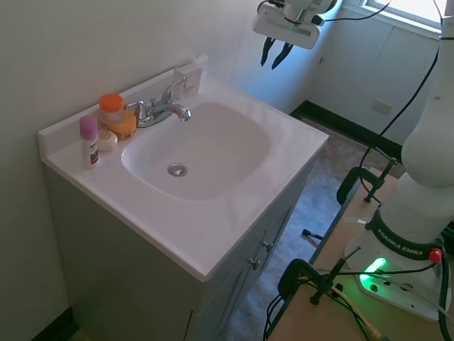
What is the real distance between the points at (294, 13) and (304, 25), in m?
0.056
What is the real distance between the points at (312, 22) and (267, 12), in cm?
12.9
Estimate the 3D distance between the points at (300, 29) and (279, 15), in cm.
7.8
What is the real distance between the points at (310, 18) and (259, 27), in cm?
13.9
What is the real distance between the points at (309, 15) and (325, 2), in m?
0.124
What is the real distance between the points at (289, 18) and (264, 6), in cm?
7.9
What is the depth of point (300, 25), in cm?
107.8
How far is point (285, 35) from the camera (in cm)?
110.4
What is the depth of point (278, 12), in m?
1.060
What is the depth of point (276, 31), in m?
1.096
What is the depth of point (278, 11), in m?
1.063
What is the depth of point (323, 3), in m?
0.922
